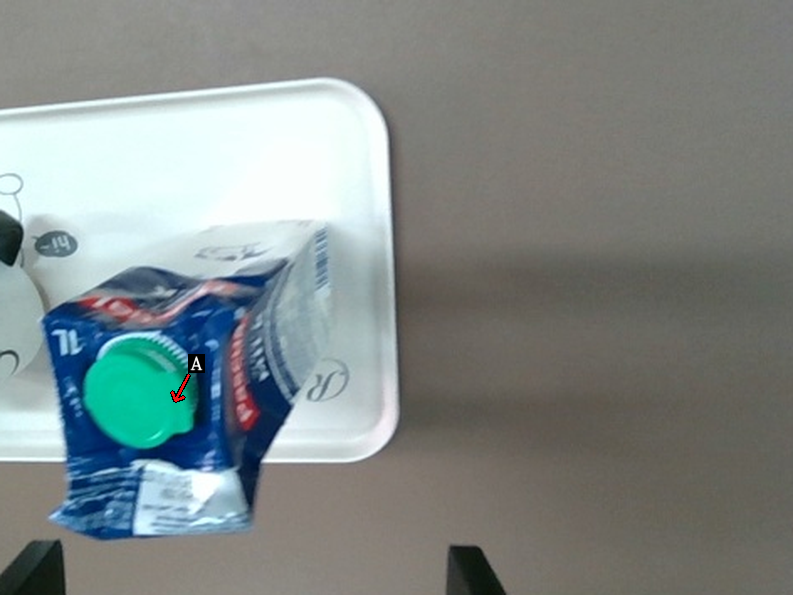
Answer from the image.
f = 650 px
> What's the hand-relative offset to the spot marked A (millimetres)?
26 mm left, 36 mm up and 25 mm forward, gripper frame.
